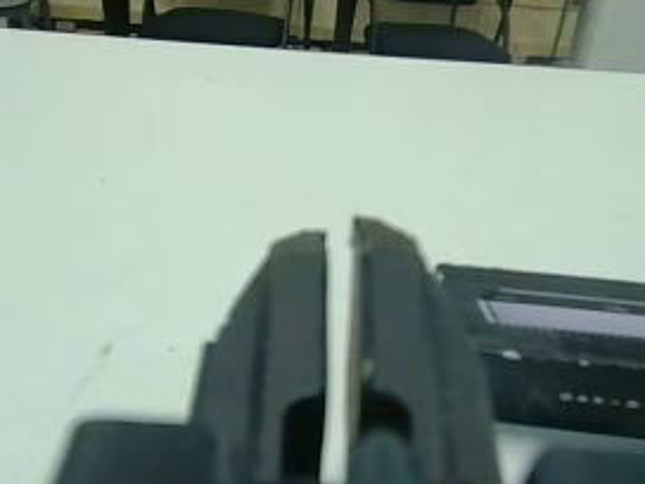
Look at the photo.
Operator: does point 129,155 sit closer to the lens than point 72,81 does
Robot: Yes
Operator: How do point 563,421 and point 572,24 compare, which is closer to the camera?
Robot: Point 563,421
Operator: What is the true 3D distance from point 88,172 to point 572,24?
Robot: Around 285.9 centimeters
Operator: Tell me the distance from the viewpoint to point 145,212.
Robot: Around 32.1 centimeters
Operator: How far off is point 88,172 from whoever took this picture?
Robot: Around 35.7 centimeters
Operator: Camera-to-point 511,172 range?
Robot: Around 40.0 centimeters
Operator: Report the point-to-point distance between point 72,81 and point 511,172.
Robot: Around 30.7 centimeters
